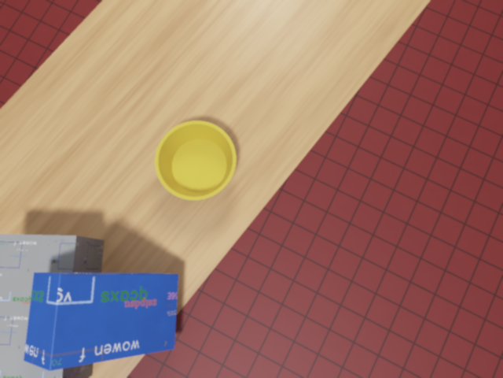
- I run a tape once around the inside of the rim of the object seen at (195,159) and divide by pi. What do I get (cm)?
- Roughly 6.2 cm.
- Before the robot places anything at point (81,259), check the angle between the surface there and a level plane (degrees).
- Roughly 90 degrees.
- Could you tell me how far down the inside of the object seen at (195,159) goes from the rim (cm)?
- Roughly 2.0 cm.
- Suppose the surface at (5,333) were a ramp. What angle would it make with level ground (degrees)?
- Roughly 0 degrees.
